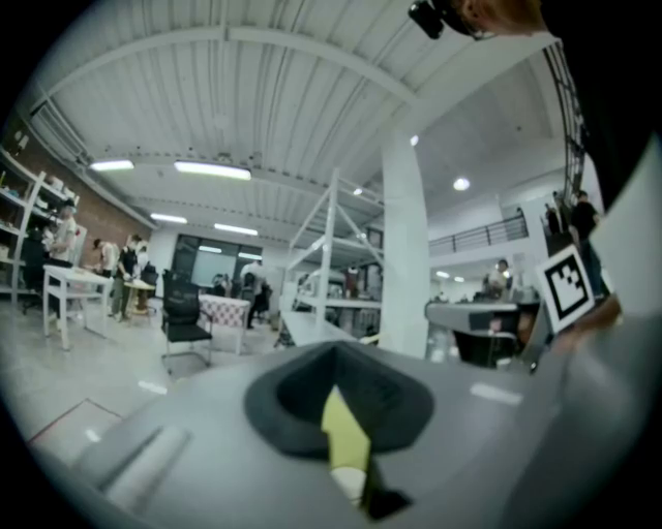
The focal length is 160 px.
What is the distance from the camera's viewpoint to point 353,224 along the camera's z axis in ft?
3.488

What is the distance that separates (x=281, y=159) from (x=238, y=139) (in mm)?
674

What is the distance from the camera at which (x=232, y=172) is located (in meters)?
1.720

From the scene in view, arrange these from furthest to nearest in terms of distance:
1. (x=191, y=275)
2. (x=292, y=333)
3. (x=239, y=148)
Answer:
1. (x=191, y=275)
2. (x=239, y=148)
3. (x=292, y=333)

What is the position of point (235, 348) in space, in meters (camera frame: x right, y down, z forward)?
(-1.528, 1.306, 2.036)

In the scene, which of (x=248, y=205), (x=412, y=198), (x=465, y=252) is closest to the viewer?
(x=412, y=198)

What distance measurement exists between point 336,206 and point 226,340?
2.826 meters

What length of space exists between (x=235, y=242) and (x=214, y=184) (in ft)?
7.534

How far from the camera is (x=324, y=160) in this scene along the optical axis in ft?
6.515

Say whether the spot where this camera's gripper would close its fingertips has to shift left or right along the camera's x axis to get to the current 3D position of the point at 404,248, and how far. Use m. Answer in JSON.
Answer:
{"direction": "right", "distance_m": 0.452}

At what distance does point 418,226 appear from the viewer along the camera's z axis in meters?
1.004

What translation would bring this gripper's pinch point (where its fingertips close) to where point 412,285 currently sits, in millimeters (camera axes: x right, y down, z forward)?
(487, 73, 799)

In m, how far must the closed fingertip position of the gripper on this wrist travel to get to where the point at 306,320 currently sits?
2.233

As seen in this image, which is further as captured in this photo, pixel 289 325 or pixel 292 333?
pixel 289 325

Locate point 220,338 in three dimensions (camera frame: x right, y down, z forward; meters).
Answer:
(-1.982, 1.293, 2.260)

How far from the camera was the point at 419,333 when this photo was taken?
2.942 ft

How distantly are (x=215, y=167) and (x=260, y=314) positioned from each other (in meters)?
3.892

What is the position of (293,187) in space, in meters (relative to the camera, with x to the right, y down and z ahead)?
(-0.646, -1.272, 2.336)

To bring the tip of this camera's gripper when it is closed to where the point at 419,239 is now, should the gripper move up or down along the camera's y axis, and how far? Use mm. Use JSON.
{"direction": "up", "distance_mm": 236}

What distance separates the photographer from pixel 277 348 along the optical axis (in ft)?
7.746

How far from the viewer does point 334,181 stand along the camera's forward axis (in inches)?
42.09

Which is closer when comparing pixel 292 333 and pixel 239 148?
pixel 292 333

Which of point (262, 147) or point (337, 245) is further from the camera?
point (262, 147)

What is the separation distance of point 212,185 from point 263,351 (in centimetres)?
330.8

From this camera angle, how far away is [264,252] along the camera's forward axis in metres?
4.907

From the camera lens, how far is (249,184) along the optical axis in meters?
2.554

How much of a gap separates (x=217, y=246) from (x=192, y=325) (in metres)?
3.575
